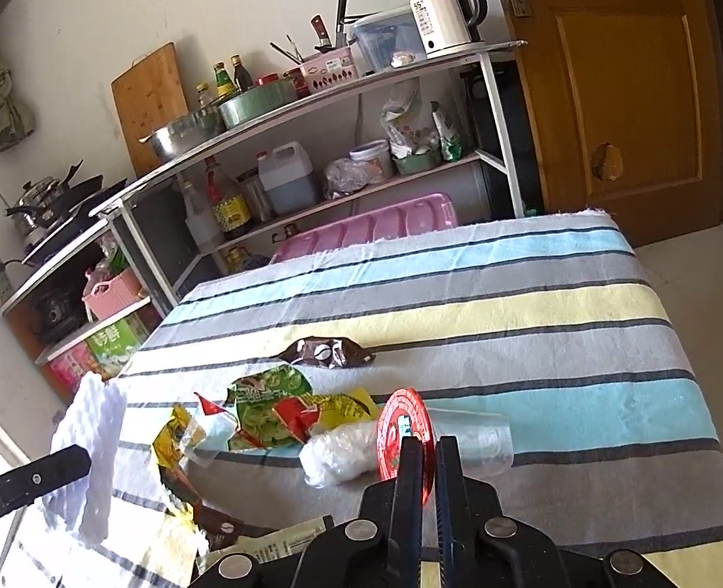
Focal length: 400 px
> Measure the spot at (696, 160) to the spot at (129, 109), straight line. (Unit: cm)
About 201.0 centimetres apart.
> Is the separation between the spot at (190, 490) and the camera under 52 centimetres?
yes
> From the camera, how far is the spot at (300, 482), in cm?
Close to 21.9 centimetres.
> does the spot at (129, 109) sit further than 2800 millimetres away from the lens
no
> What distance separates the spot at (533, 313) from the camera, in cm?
Depth: 27.1 centimetres.
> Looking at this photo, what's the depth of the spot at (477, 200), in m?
Depth: 1.366 metres.
